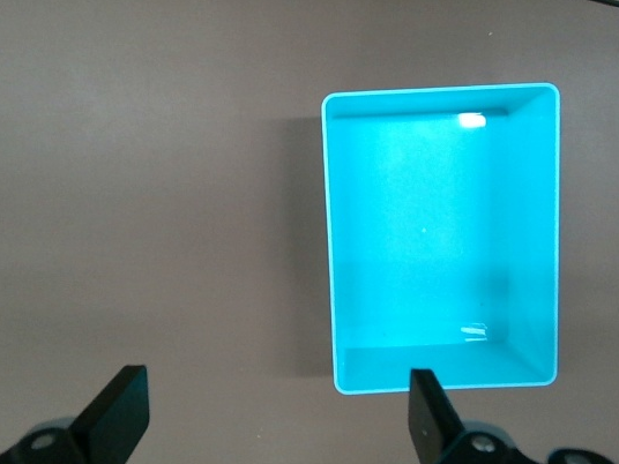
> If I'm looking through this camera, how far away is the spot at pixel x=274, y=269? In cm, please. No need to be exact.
Estimated at 57 cm.
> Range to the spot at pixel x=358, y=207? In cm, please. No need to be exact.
Depth: 55 cm.
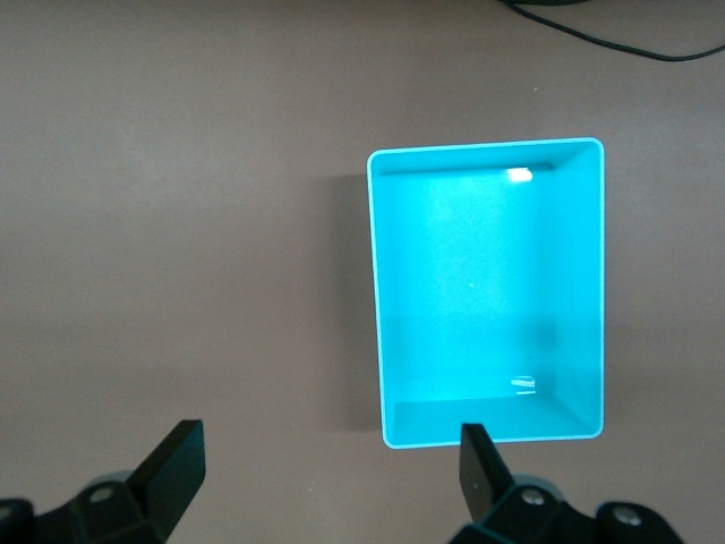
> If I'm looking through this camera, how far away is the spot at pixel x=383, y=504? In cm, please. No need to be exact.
Estimated at 59 cm.
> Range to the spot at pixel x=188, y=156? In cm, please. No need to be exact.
Depth: 54 cm.
